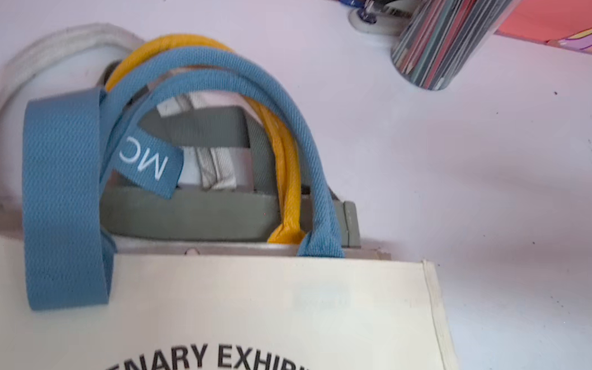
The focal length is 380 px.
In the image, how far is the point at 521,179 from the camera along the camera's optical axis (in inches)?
18.29

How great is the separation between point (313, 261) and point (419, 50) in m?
0.308

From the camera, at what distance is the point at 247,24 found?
1.481 feet

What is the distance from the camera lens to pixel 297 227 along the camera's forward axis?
0.920 feet

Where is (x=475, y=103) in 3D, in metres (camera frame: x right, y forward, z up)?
(0.223, 0.512, 0.095)

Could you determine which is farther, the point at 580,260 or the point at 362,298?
the point at 580,260

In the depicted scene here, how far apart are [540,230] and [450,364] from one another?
23.5 cm

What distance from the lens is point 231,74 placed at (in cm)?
29.9

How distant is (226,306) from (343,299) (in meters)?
0.081

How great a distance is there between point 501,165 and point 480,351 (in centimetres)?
21.5

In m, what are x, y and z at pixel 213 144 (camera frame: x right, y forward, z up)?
(-0.074, 0.325, 0.033)

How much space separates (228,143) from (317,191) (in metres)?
0.100

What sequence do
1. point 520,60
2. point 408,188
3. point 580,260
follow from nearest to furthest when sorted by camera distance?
point 408,188, point 580,260, point 520,60

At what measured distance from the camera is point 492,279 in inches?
14.91

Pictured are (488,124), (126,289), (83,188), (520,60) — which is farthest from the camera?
(520,60)

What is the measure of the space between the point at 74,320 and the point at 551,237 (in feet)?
1.509

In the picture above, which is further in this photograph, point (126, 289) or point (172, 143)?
point (172, 143)

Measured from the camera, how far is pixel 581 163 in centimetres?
51.6

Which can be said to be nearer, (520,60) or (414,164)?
(414,164)

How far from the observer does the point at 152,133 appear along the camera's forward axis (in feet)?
0.974

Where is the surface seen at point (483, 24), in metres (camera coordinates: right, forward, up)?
(0.193, 0.428, 0.157)

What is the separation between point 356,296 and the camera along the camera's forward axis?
0.873 ft

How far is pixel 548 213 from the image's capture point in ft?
1.479
